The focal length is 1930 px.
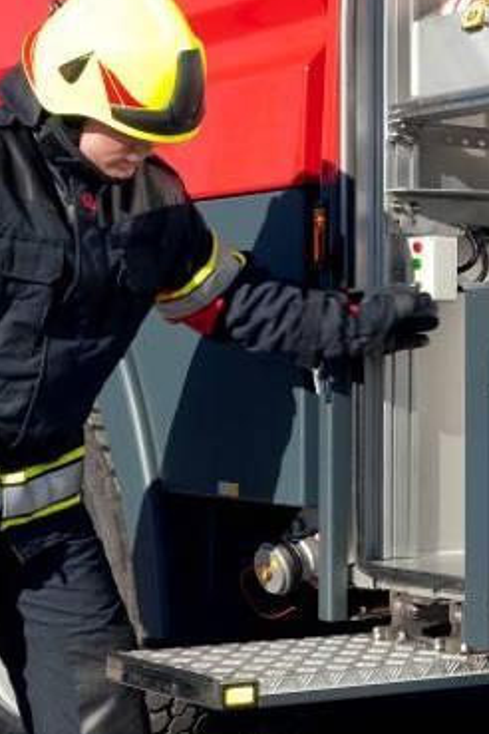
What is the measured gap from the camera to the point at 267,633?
430 cm

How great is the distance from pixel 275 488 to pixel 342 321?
16.3 inches

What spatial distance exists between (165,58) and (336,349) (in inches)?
25.6

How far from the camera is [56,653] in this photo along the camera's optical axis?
12.3 ft

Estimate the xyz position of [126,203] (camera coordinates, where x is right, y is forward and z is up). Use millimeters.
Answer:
(-226, 3689, 312)

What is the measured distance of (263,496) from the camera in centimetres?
394

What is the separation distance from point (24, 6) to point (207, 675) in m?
2.02

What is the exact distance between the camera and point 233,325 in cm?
383

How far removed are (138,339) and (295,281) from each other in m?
0.55

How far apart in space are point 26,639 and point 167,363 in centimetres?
73

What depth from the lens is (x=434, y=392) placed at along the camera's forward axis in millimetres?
3962

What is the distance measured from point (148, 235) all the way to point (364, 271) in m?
0.44

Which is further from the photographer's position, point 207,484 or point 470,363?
point 207,484

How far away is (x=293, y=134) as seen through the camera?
3.89 meters

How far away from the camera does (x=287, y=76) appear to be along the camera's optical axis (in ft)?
12.9

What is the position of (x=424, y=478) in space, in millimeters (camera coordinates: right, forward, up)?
(366, 3913, -227)

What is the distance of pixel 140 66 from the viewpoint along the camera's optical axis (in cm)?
345

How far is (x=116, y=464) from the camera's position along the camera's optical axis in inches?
168

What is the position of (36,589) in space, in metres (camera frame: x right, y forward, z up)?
(-0.40, 3.76, -0.43)
